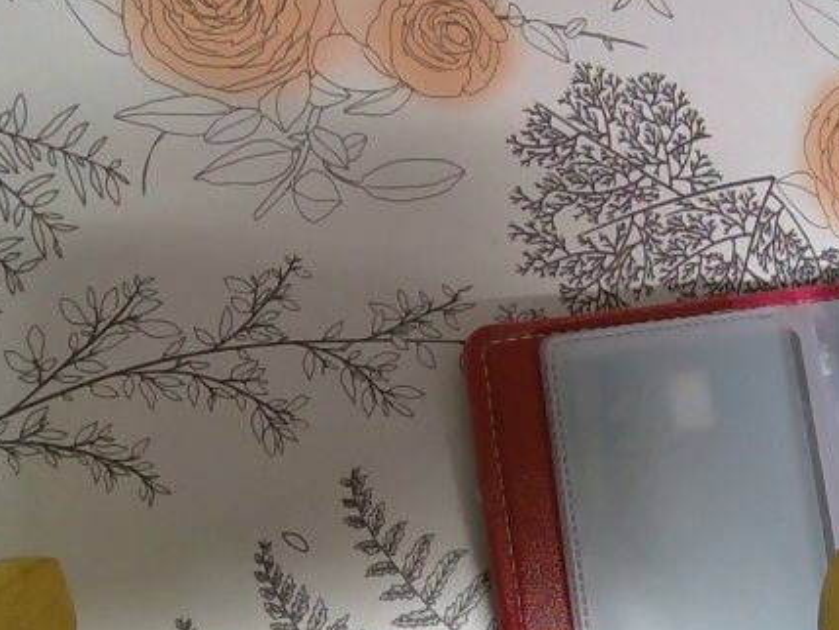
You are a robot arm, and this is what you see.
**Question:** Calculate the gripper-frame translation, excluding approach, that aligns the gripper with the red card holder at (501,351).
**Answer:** Right: 1.1 cm; up: 0.2 cm.

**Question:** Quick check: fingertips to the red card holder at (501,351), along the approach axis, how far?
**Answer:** Approximately 5.6 cm.

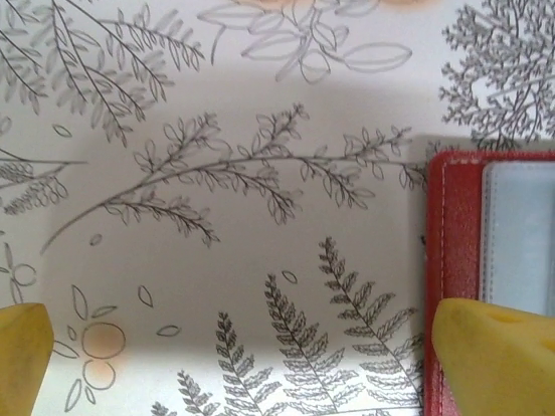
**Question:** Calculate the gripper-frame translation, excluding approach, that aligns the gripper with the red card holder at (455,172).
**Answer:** Right: 5.9 cm; up: 2.5 cm.

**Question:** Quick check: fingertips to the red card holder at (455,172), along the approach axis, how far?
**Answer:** Approximately 2.9 cm.

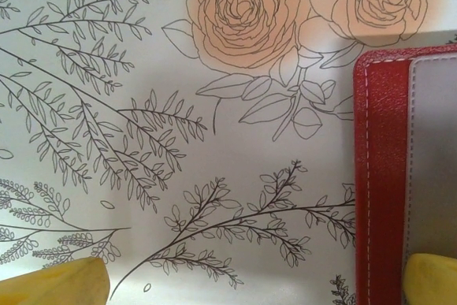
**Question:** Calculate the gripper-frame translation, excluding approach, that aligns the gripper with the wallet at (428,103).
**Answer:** Right: 4.7 cm; up: 4.8 cm.

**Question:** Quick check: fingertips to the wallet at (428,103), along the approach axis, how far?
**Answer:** Approximately 1.3 cm.

